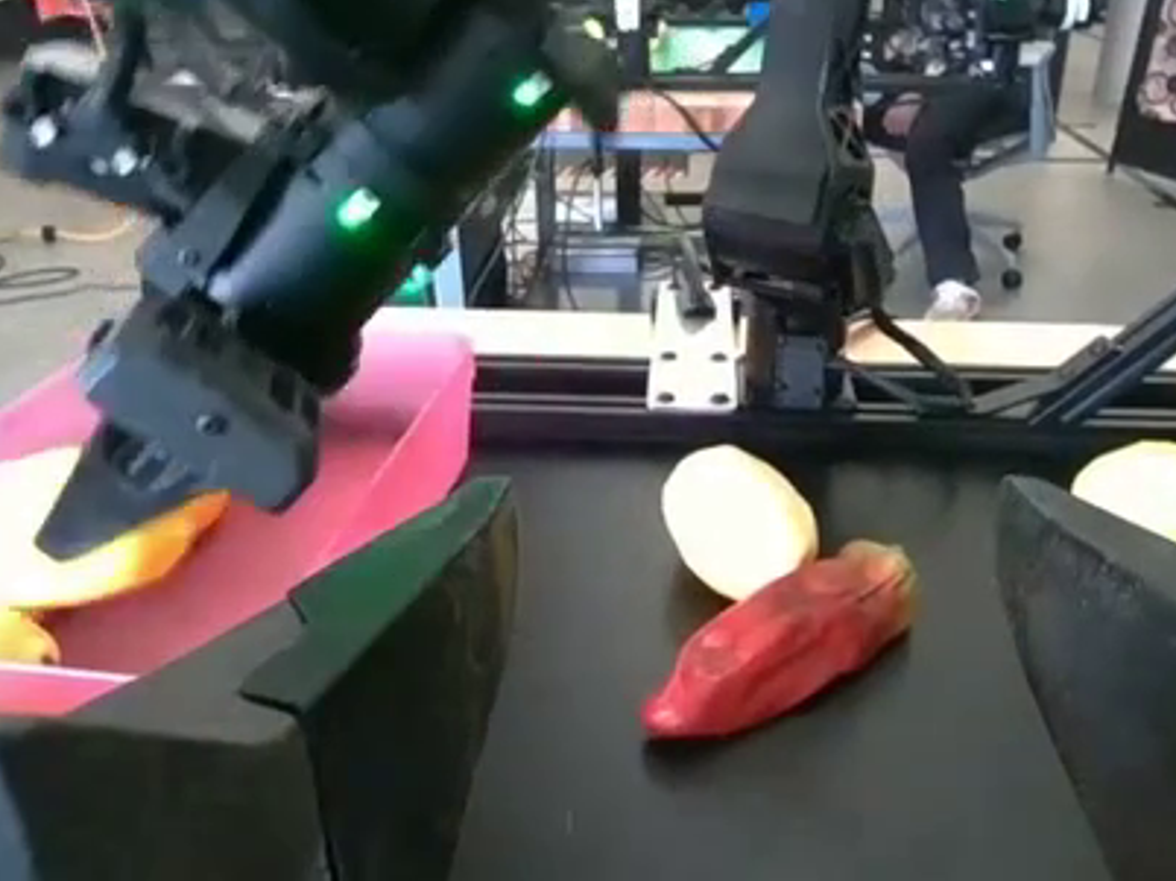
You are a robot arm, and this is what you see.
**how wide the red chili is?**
0.043 m

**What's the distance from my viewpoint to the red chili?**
0.342 m

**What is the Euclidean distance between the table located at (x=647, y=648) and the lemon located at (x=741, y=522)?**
0.063 m

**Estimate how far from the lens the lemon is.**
0.392 m

